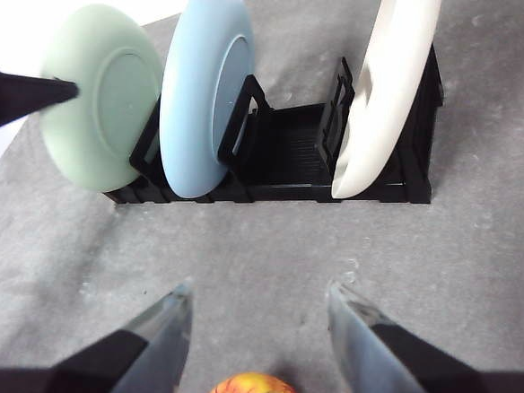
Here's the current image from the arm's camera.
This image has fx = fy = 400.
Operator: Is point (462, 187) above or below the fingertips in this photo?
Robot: In the photo, point (462, 187) is above the fingertips.
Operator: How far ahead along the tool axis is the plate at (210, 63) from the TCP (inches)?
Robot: Roughly 9.0 inches ahead of the tips.
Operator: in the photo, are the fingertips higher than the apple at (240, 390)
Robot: Yes.
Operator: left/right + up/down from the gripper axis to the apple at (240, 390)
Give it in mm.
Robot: Shift 14 millimeters to the left and 134 millimeters down.
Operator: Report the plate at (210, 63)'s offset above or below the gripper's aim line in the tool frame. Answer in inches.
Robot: Move 2.7 inches up.
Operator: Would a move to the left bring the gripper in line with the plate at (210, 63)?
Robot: yes
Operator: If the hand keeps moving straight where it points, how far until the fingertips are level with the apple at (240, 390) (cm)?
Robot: That'd be 9.3 centimeters.
